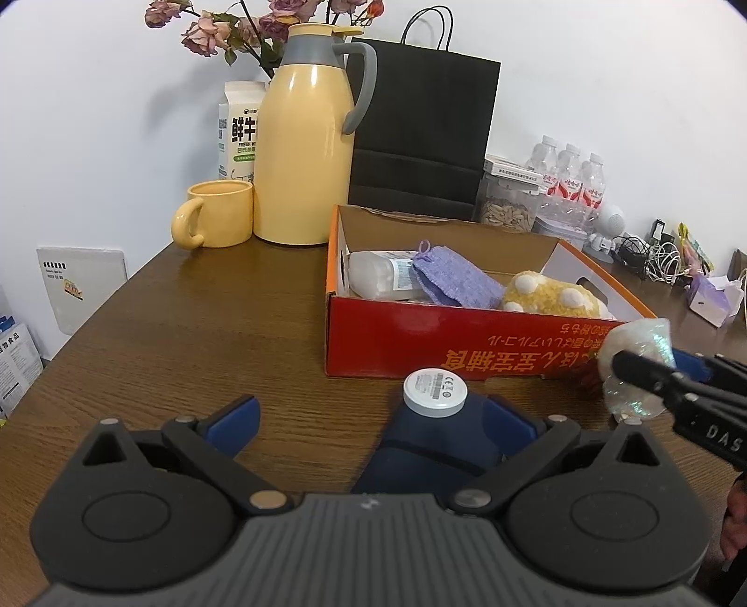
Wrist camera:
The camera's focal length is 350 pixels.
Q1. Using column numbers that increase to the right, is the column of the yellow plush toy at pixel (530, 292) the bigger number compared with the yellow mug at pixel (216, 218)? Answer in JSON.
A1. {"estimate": "yes"}

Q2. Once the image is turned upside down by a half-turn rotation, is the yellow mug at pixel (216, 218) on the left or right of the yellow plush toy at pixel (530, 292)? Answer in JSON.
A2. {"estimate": "right"}

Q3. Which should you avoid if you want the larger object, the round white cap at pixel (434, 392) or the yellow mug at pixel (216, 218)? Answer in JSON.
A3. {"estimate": "the round white cap"}

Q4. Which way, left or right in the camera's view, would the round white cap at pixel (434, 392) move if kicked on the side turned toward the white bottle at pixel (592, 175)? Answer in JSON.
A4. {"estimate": "left"}

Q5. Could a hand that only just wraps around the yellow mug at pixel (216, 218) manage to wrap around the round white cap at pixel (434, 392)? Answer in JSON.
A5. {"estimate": "yes"}

